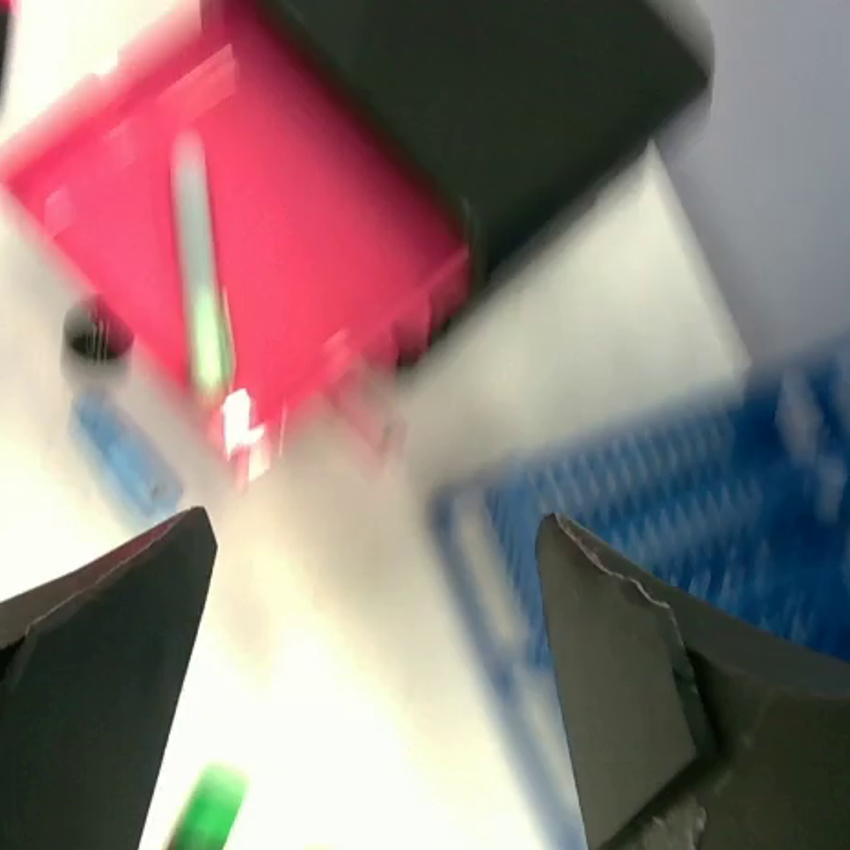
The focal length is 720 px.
Is the pink drawer @ (312, 220) leftward or rightward of the gripper?
left

how much further forward from fingertips to the pink drawer @ (312, 220)
0.224 metres

